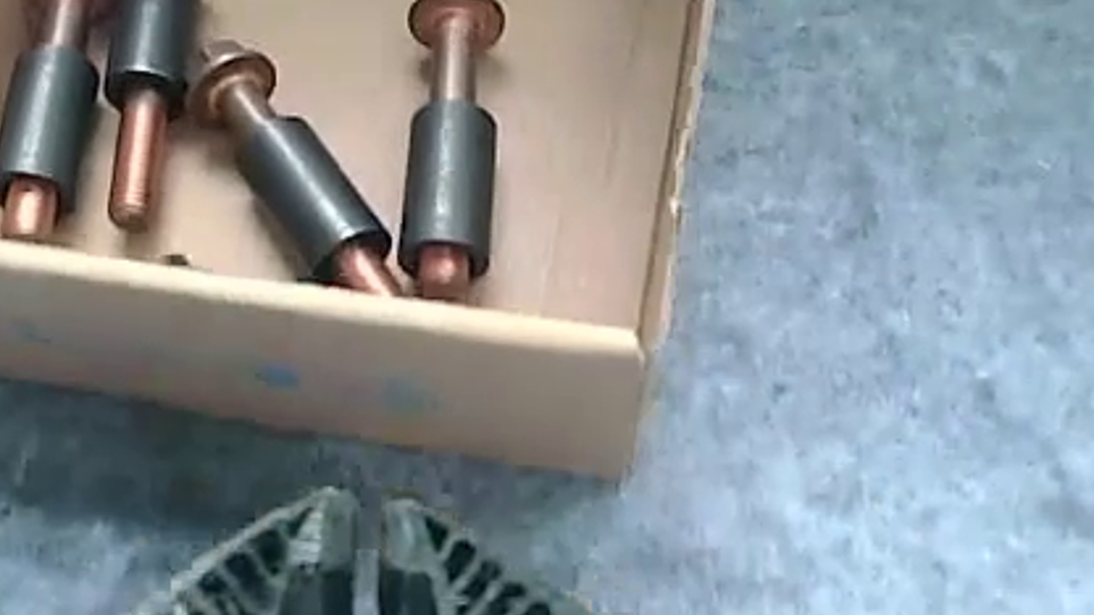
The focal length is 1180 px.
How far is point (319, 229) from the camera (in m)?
0.23
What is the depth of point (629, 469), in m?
0.21
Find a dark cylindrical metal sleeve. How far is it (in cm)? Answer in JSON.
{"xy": [456, 137], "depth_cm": 23.2}
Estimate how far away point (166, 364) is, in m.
0.21
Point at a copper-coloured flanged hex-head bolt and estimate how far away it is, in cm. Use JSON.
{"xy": [285, 164], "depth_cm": 23.6}
